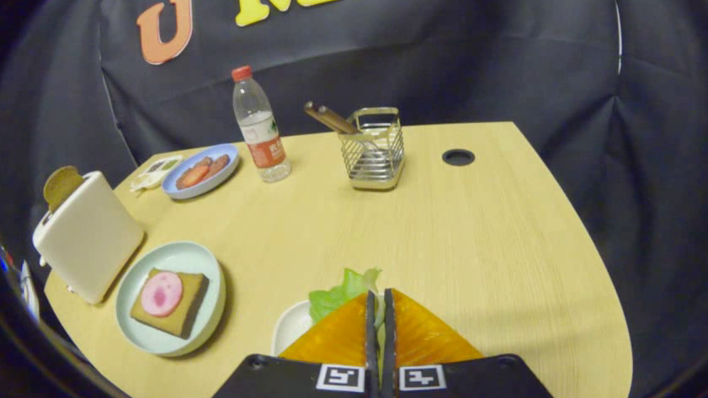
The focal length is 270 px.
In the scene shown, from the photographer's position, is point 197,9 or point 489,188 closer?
point 489,188

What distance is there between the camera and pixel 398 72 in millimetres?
621

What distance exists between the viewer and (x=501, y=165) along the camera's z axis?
0.402 meters

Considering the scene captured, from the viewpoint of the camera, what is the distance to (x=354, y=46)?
23.32 inches

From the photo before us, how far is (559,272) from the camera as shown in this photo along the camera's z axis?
0.704ft

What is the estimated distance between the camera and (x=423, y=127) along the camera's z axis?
0.584m

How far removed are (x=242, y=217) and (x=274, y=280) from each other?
0.561ft

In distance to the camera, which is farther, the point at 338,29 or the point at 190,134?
the point at 190,134

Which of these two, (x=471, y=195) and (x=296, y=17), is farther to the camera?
(x=296, y=17)

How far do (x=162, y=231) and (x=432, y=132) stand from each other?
61.5 centimetres

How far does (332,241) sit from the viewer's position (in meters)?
0.342

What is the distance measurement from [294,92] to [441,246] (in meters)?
0.638

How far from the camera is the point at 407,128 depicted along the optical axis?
0.597 metres

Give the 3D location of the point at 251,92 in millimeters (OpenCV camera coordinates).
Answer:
(-176, -197, 394)

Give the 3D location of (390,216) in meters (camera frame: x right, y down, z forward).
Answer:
(0.048, 0.027, 0.359)

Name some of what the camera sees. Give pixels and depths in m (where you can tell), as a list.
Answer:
- red cap [242, 73]: 0.370 m
- light wooden table [496, 238]: 0.283 m
- green ruffled lettuce leaf [343, 289]

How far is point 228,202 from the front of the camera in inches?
18.63

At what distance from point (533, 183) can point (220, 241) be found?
490mm
